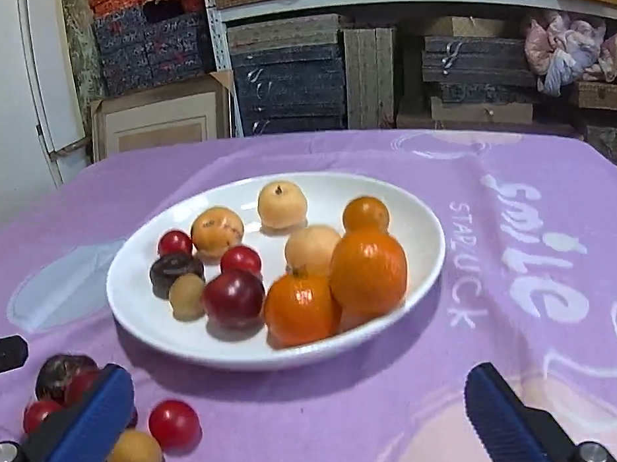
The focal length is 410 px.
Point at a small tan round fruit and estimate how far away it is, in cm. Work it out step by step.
Pixel: (280, 203)
Endpoints: (257, 205), (307, 205)
Span in pixels = 307 - 257 = 50 px
Real span ≈ 4.4 cm
Depth = focal length · real span / span in pixels = 410 · 4.4 / 50 = 36.1 cm
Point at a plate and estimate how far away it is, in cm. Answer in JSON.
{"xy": [126, 304], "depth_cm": 26.7}
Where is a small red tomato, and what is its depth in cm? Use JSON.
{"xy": [239, 257], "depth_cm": 29.5}
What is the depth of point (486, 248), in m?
0.32
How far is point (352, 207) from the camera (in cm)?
32.6
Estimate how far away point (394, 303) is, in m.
0.21
